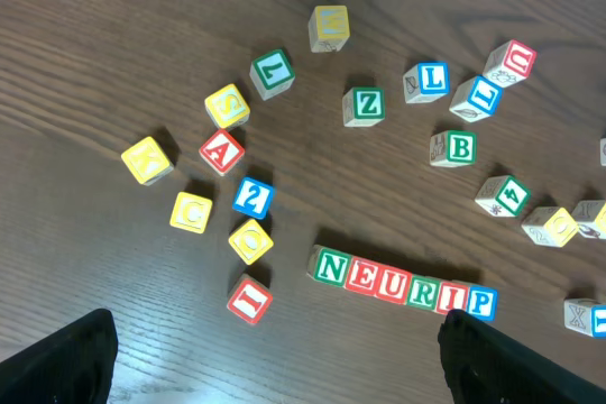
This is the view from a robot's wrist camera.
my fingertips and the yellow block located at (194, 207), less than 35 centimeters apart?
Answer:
yes
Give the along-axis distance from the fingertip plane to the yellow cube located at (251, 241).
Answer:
That'd be 200 millimeters.
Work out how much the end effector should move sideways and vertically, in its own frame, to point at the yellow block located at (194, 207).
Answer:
Go 68 millimeters to the left and 68 millimeters down.
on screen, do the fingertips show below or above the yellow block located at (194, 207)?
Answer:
The fingertips appear below the yellow block located at (194, 207) in the photo.
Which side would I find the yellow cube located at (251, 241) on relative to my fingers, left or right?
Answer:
Confirmed: left.
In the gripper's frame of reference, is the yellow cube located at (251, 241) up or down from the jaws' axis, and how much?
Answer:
The gripper's vertical error to the yellow cube located at (251, 241), expressed in its own frame, is 99 millimeters down.
